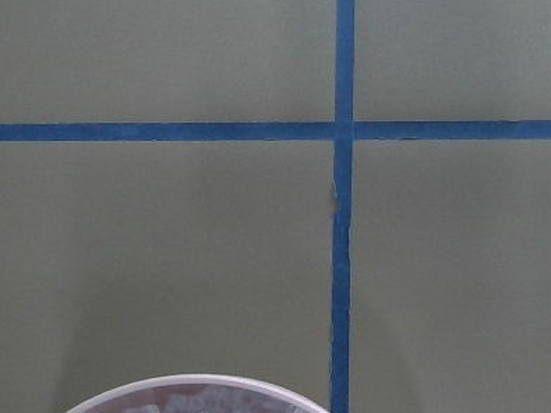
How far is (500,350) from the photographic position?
342mm

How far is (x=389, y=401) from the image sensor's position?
13.61 inches

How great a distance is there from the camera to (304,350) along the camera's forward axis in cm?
35.1

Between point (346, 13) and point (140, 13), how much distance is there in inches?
4.62

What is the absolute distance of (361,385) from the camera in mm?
347

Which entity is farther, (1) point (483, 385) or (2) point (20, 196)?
(2) point (20, 196)

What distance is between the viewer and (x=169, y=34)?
37.0cm

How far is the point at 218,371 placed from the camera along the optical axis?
35.5cm

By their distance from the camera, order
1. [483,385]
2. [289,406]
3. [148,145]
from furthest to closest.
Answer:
1. [148,145]
2. [483,385]
3. [289,406]

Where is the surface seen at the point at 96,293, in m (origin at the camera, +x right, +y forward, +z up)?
(-0.101, 0.365, -0.049)

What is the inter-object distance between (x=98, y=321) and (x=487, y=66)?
0.258 metres

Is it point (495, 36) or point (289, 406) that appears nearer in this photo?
point (289, 406)

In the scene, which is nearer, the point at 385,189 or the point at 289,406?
the point at 289,406

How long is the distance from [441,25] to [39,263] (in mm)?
261

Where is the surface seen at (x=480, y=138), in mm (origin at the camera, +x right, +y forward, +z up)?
(111, 350, 37)

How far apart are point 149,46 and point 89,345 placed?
17.2 cm

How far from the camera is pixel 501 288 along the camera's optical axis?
1.129 ft

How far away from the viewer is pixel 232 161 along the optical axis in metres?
0.362

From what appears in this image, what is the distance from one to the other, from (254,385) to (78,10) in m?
0.243

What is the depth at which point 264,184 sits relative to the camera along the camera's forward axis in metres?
0.359

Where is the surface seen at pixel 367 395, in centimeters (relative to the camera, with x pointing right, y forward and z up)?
(5.0, 34.7, -10.3)

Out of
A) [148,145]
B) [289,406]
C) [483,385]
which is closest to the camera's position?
[289,406]

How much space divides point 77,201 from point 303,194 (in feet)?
0.422
